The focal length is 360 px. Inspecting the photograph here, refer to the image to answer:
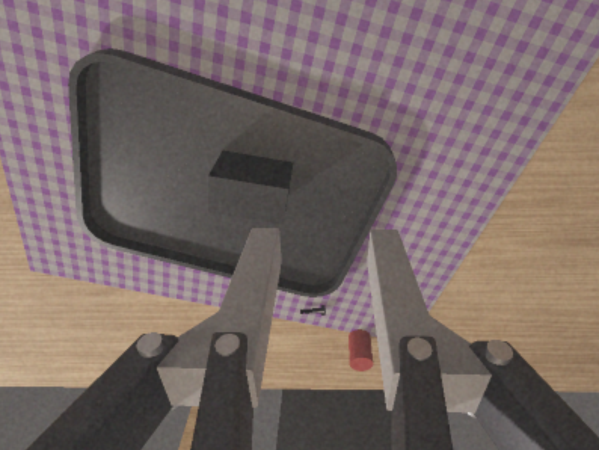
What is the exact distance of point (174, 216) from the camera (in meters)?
0.296

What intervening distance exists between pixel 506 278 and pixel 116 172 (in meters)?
0.332

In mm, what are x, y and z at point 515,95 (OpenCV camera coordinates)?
(137, -83, 220)

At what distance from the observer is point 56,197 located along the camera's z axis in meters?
0.296

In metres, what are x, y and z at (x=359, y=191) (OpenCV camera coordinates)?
(0.045, -0.027, 0.269)

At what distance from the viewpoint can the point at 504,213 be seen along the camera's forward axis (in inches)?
10.88

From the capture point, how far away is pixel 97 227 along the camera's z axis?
306 mm

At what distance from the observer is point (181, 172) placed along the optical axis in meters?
0.271

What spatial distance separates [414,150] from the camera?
0.248 m

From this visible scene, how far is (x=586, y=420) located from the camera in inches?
79.43

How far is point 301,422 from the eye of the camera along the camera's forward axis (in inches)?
53.07
